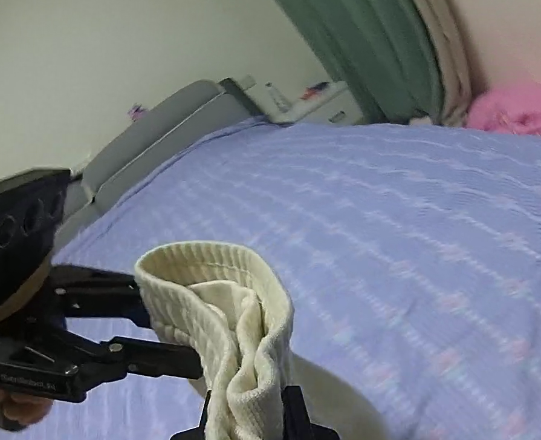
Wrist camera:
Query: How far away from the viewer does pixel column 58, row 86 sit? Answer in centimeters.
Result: Around 179.1 centimeters.
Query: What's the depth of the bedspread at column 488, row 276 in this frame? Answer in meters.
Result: 0.299 meters, roughly.
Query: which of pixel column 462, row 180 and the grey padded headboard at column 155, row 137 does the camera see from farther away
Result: The grey padded headboard at column 155, row 137 lies farther out.
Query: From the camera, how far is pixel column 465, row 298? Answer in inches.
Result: It's roughly 11.6 inches from the lens.
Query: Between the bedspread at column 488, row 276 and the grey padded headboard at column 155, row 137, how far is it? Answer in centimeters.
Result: The distance is about 175.3 centimeters.
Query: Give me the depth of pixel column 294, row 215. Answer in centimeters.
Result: 66.7 centimeters.
